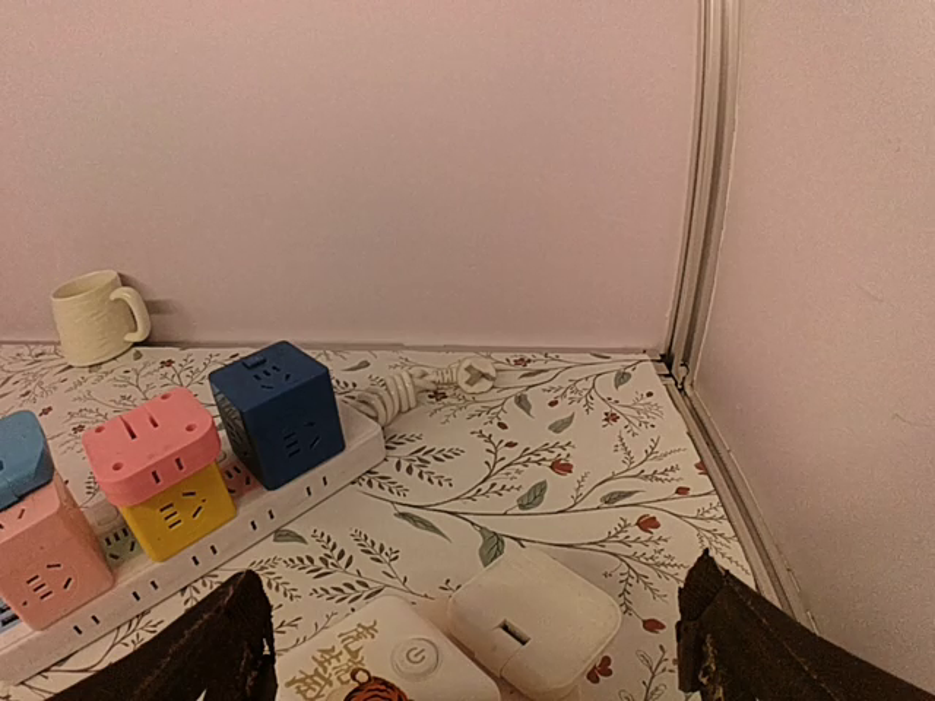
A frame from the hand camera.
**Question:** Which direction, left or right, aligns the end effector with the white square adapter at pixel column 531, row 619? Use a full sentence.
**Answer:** To bring the tool in line with the white square adapter at pixel column 531, row 619, nudge it right.

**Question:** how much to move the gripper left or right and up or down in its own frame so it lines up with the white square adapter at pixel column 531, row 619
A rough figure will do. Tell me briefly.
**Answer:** Shift 0.02 meters to the right and 0.09 meters down.

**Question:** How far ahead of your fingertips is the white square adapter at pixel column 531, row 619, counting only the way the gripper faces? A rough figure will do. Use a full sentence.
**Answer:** The forward distance from the fingertips along the approach axis to the white square adapter at pixel column 531, row 619 is 0.06 meters.

